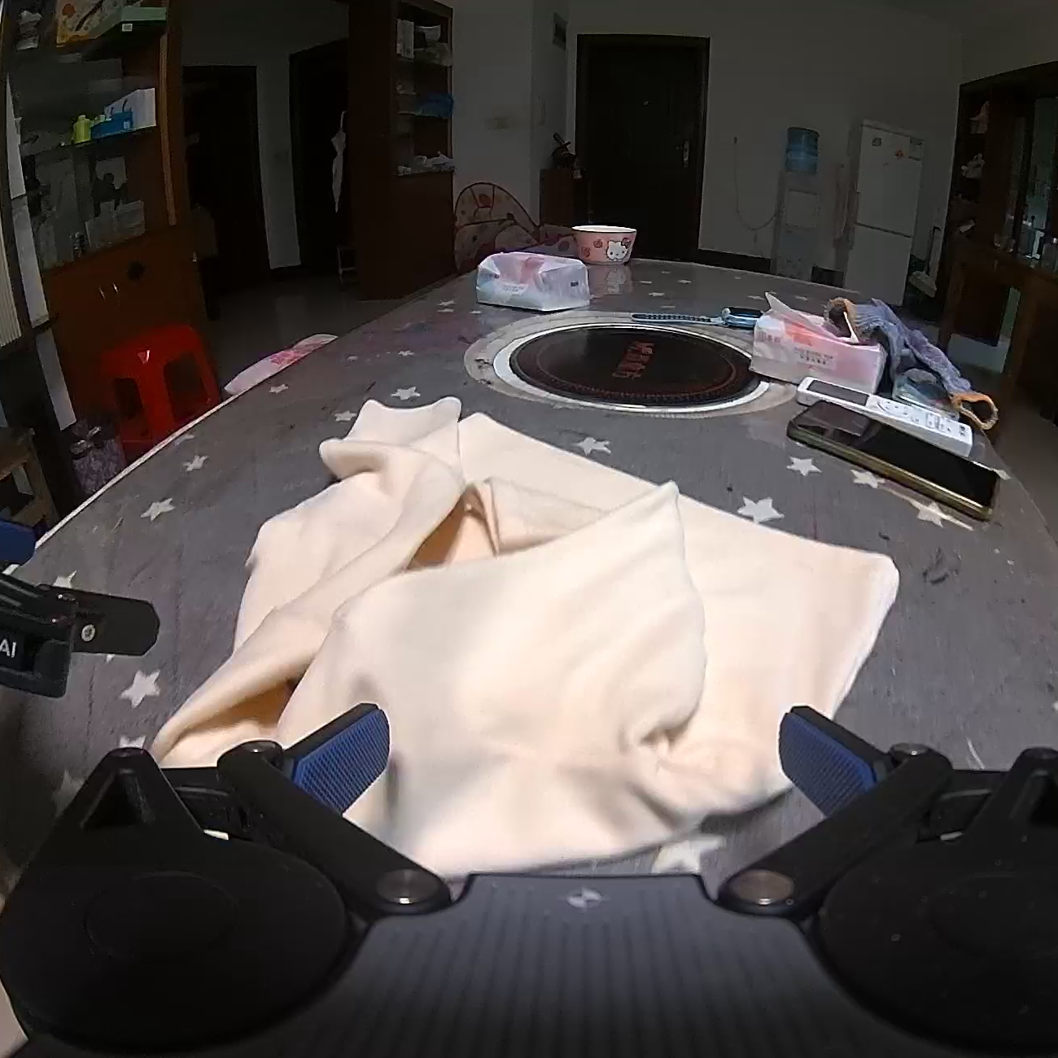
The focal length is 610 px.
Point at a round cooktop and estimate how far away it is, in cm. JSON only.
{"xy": [585, 361], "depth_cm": 54.0}
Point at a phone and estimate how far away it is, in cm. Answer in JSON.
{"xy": [884, 449], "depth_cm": 38.8}
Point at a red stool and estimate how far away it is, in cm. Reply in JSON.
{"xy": [160, 383], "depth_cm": 147.0}
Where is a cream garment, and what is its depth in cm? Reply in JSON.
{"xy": [585, 652], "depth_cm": 20.6}
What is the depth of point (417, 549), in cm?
25.1
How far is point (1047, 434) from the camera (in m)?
2.215
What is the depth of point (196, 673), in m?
0.224
